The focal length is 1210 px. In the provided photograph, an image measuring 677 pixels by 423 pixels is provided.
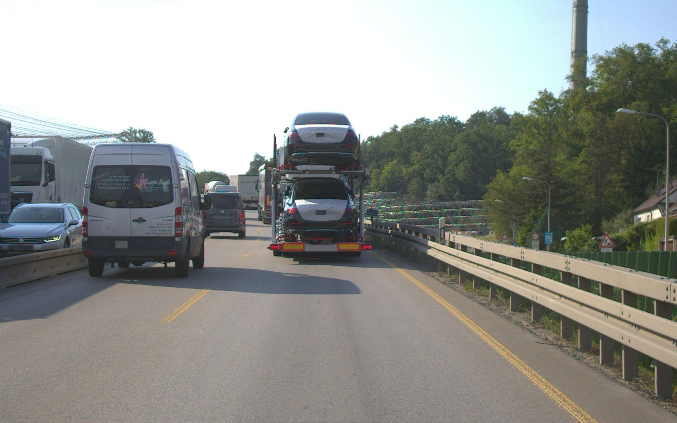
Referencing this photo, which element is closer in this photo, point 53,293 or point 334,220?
point 53,293

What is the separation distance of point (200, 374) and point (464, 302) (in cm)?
837

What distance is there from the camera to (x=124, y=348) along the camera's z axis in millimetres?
12160

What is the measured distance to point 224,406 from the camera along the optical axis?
878 cm

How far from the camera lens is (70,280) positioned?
73.8ft

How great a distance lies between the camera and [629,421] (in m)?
8.36

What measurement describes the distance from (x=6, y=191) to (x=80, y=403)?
27.3 metres

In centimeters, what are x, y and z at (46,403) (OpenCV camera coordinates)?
(-220, 148, 914)

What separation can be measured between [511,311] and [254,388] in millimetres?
7865

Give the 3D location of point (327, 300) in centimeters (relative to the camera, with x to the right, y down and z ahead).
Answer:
(-14, 141, 1835)

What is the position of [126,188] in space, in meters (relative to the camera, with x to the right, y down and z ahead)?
(-3.90, -0.36, 22.41)

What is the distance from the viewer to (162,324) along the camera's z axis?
14.6 meters

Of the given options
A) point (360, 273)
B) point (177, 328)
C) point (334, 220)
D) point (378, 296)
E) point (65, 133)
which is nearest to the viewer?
point (177, 328)

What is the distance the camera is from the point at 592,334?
12282 mm

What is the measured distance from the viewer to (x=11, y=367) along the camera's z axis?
11.0 m

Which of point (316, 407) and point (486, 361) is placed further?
point (486, 361)

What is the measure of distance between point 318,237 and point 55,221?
6.51 meters

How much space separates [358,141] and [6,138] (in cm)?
1166

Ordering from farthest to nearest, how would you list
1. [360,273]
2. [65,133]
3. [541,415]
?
[65,133] → [360,273] → [541,415]

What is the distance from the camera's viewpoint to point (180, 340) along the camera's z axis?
13.0 meters

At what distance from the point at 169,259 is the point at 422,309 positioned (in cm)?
809

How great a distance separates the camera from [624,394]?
377 inches
